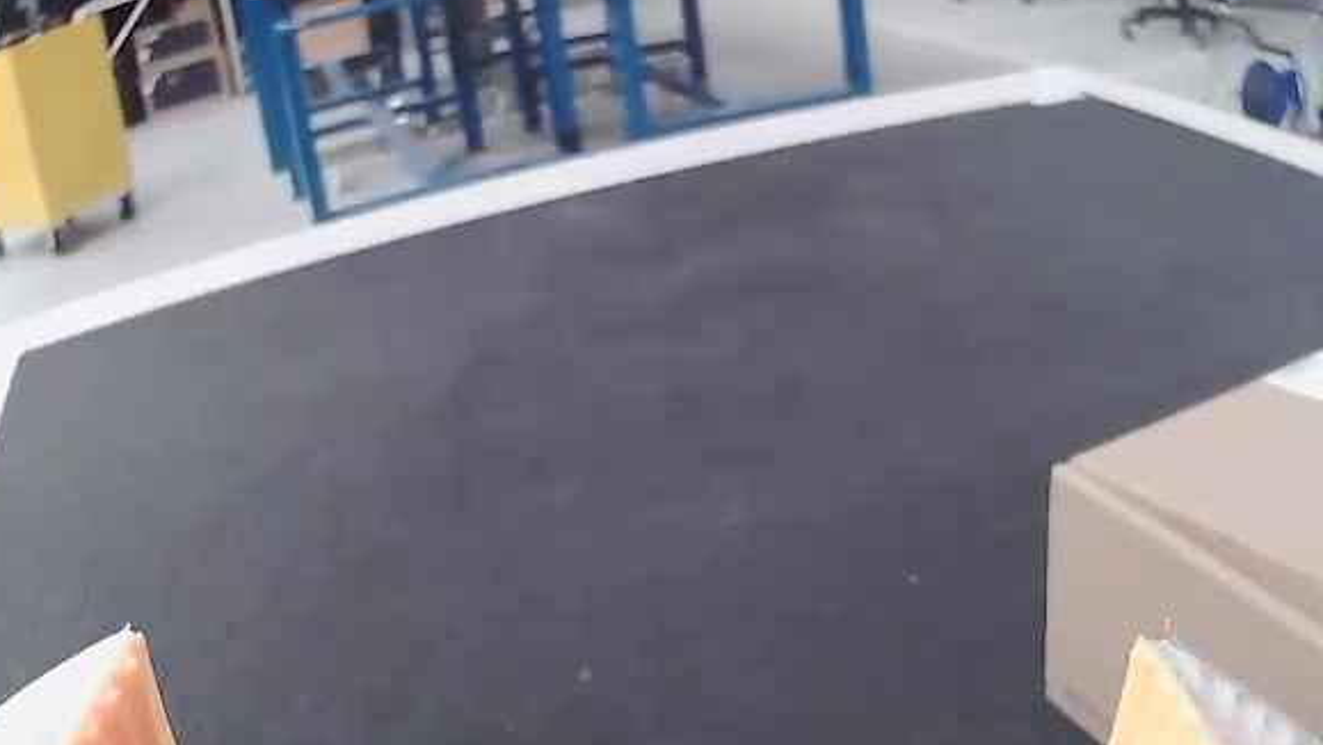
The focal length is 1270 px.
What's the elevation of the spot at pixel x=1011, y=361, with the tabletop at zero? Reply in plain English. Its height is 0.0 inches.
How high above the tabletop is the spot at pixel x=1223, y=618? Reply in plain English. Its height is 3.2 inches.
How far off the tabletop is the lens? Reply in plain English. The camera is at 10.9 inches.
